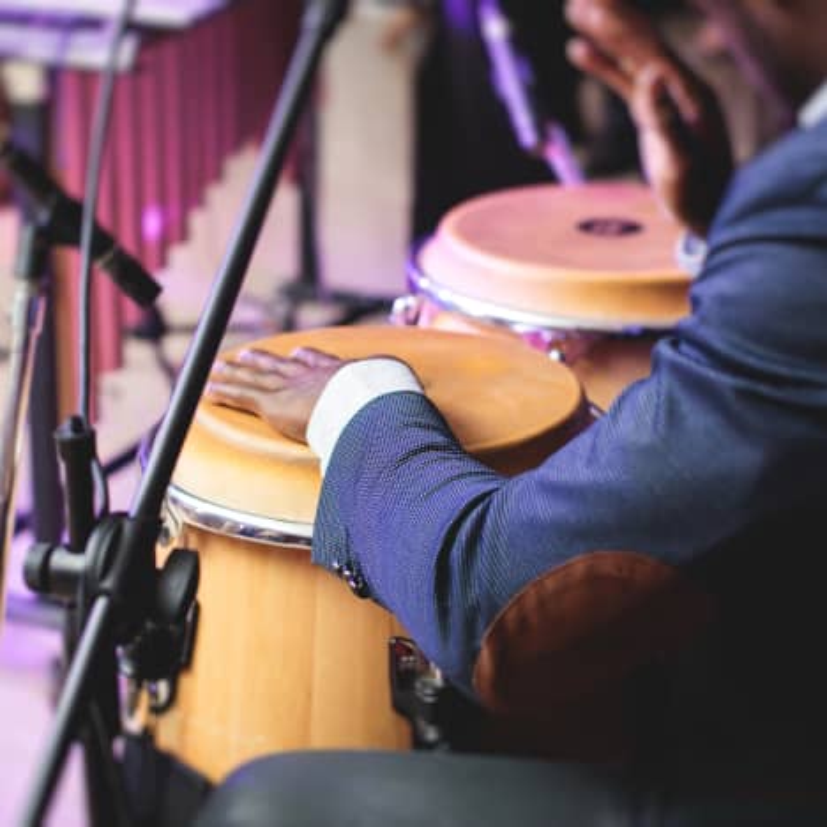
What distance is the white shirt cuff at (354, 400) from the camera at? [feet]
4.6 feet

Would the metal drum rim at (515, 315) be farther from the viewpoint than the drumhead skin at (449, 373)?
yes

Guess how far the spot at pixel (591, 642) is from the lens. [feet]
4.2 feet

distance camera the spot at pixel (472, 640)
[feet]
4.3 feet

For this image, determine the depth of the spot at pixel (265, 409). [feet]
4.9 feet

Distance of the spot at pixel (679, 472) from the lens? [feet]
4.0 feet

